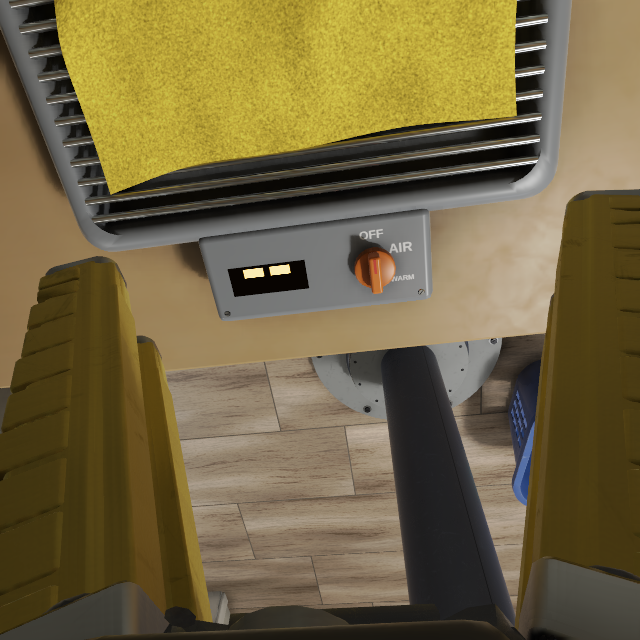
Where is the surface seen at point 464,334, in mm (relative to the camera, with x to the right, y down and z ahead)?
(124, 12, 417)

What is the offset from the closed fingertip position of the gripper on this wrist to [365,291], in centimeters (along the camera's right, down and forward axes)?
(2.7, -1.1, 20.0)

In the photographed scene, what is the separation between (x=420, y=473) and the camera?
88.1 cm

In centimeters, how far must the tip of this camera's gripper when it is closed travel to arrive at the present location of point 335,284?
19.9

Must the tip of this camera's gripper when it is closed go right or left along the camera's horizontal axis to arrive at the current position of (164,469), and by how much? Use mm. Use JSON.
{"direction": "left", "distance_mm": 42}

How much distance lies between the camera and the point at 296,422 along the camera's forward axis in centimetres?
158.8

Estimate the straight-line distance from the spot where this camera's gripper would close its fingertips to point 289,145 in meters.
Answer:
0.182

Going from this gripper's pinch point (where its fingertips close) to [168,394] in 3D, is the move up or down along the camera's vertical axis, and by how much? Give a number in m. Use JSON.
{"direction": "down", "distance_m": 0.032}

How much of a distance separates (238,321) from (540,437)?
1.106 ft

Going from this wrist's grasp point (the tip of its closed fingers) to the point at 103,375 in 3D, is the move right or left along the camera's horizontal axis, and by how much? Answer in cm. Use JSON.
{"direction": "left", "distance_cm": 4.9}

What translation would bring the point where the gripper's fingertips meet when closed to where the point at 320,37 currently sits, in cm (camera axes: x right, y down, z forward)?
(-0.6, -14.4, 11.8)

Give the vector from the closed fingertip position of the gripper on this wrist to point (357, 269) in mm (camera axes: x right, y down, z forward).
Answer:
(20, -25, 183)

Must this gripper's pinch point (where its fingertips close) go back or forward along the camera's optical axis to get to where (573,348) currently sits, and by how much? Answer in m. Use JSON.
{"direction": "back", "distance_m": 0.063}

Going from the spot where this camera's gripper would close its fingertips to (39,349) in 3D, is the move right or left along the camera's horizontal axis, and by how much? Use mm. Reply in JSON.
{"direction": "left", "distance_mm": 67}

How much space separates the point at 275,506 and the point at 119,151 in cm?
168.0

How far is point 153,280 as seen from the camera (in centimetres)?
40.4

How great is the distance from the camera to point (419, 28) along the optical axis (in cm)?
26.6

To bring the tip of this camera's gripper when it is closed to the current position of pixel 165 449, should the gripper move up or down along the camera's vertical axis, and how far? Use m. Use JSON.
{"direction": "down", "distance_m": 0.041}

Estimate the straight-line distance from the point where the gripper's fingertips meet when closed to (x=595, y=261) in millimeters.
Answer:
69

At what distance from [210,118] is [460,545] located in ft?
2.314
